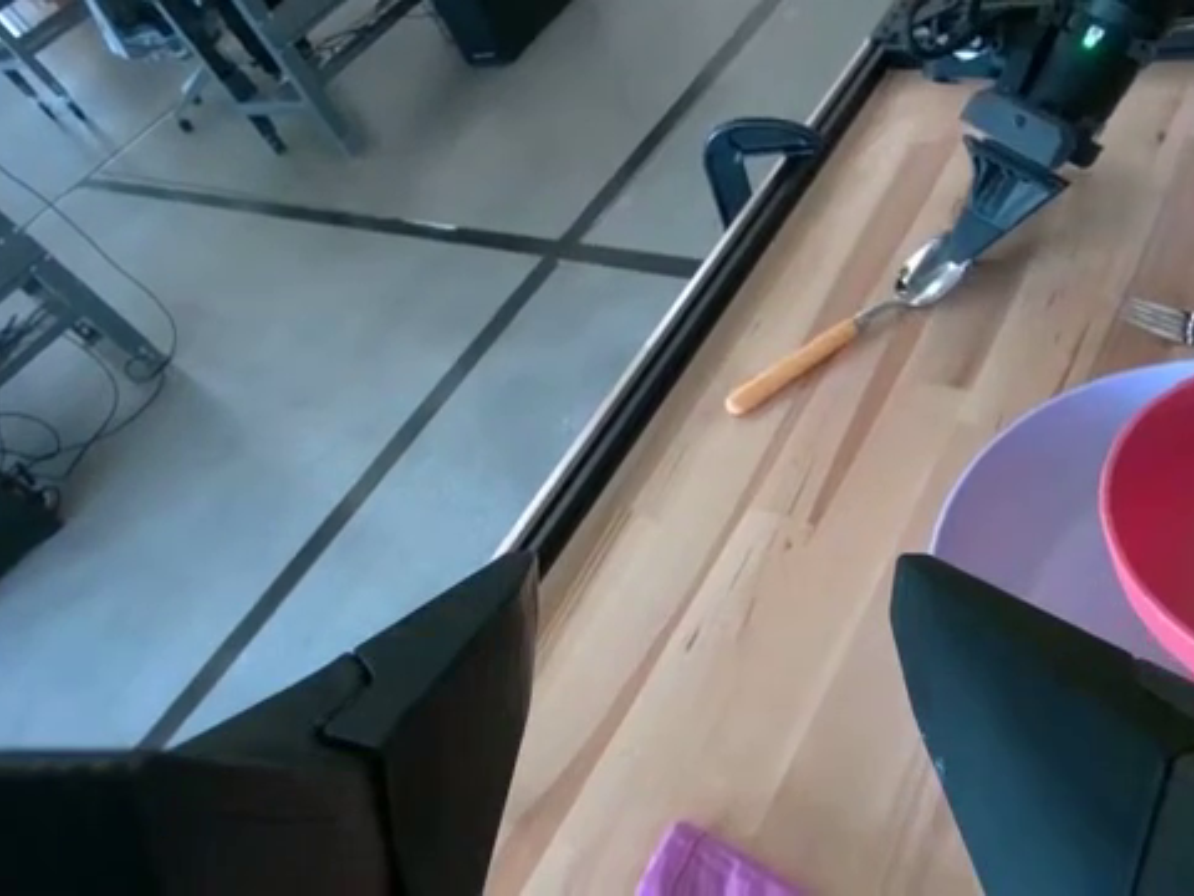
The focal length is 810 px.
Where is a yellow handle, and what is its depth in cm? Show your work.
Position in the image: (822, 347)
Edge pixels: (728, 410), (856, 324)
Apparent span = sqrt((856 - 728)^2 + (410 - 324)^2) = 154 px
Real span ≈ 10.1 cm
Distance = focal length * real span / apparent span = 810 * 10.1 / 154 = 53.1 cm
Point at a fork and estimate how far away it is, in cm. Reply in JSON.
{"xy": [1192, 327], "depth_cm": 43.5}
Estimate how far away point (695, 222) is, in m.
2.175
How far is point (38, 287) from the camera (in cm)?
251.0
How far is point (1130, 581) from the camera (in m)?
0.287
